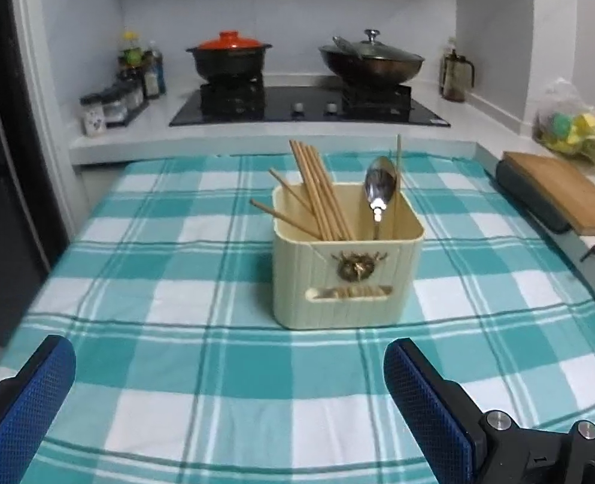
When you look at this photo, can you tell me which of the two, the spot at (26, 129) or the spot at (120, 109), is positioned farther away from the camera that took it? The spot at (120, 109) lies farther out.
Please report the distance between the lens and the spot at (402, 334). 42.2cm, roughly.
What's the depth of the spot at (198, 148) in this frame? The spot at (198, 148) sits about 80.8cm away.
